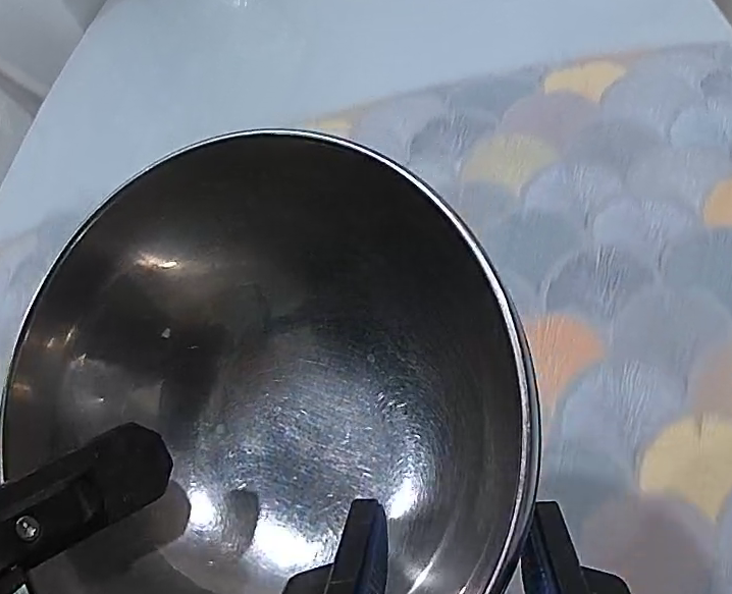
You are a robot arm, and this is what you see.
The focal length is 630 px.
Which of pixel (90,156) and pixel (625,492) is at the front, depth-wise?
pixel (625,492)
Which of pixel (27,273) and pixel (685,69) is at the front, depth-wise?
pixel (685,69)
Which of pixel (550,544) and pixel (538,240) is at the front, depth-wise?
pixel (550,544)
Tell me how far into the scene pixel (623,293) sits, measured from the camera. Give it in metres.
0.291 m
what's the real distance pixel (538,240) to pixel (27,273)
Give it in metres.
0.441 m
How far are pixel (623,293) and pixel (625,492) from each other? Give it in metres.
0.101 m
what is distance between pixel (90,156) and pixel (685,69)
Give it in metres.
0.551 m
